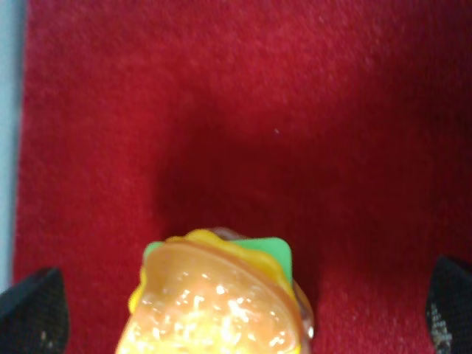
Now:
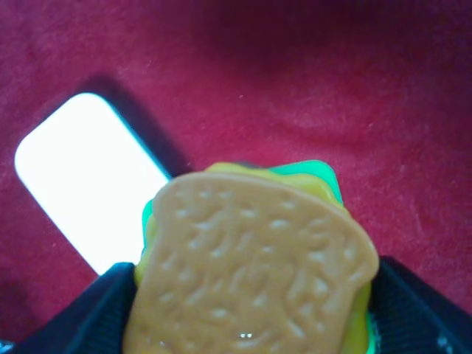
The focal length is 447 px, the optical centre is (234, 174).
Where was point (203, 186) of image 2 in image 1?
moved
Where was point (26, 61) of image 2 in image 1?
out of view
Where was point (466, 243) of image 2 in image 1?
out of view
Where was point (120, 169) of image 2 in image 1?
out of view
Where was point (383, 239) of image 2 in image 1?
out of view
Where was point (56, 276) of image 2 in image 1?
out of view
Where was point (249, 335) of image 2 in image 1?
out of view
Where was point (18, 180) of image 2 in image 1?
out of view
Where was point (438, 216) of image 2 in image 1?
out of view
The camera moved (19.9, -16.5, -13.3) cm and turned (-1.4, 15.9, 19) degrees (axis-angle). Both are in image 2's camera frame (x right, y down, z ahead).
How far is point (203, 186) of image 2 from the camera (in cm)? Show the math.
Match in image 1: it moved, so can't triangulate
Depth ~ 9.7 cm
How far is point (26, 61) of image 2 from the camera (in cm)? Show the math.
Match in image 1: out of view, so can't triangulate
Depth ~ 25.8 cm
